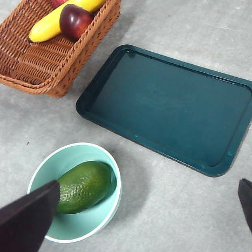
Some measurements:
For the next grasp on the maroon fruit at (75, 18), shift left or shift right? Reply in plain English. Hmm, left.
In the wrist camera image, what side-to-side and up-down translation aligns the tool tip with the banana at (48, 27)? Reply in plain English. 185 mm left and 83 mm up, roughly.
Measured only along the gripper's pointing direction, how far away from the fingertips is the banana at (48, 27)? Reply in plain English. Estimated 384 mm.
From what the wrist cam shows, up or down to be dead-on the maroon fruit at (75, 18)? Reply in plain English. Needs to go up.
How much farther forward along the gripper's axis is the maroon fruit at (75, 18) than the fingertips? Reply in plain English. 357 mm from the fingertips.
